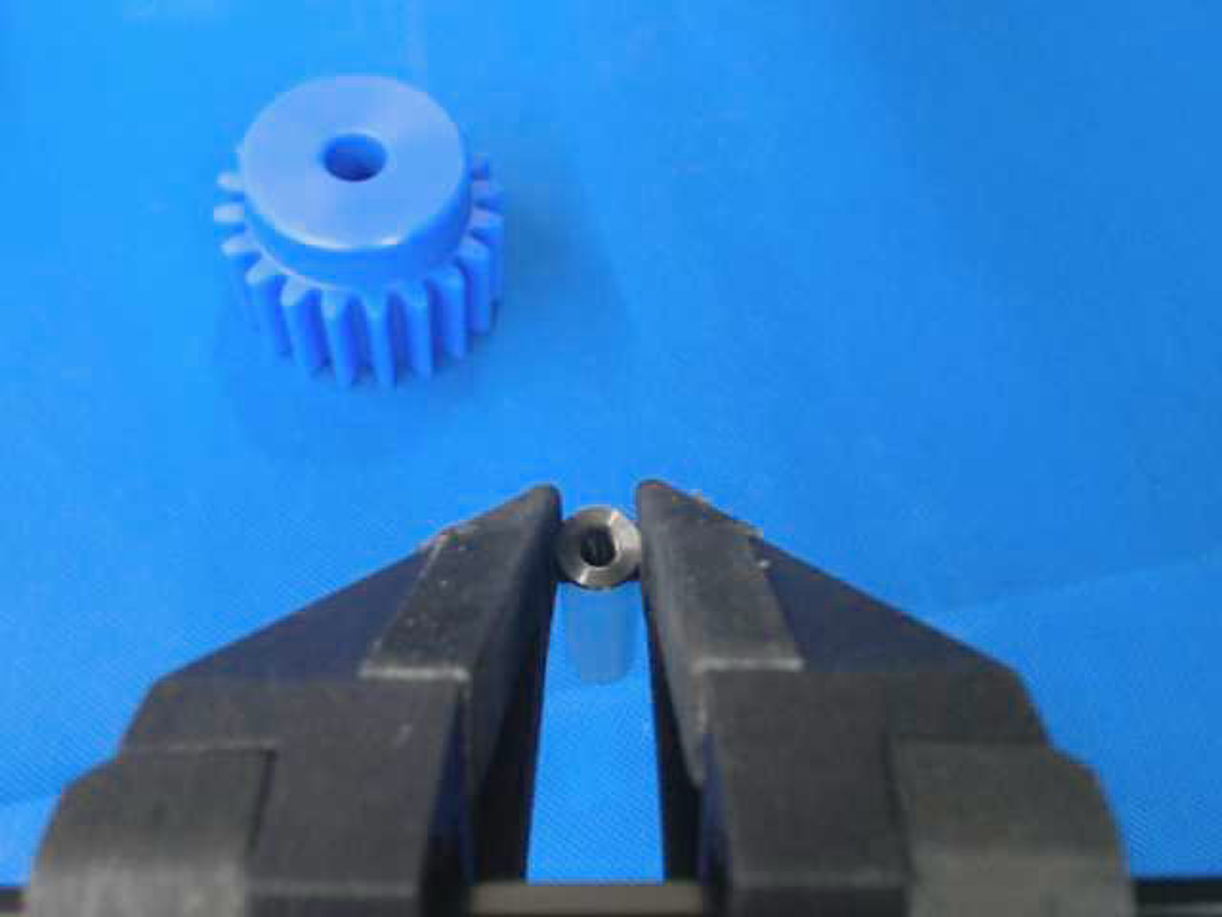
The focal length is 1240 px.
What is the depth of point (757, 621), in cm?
9.8
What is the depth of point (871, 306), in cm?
32.5
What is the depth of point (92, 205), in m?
0.323
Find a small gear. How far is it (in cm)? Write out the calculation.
Pixel: (363, 220)
Edges: (288, 92), (438, 362)
Size in the image = √((438 − 288)² + (362 − 92)²) = 309 px
Physical size ≈ 7.2 cm
Distance from the camera = focal length × physical size ÷ size in the image = 1240 × 7.2 ÷ 309 = 28.9 cm
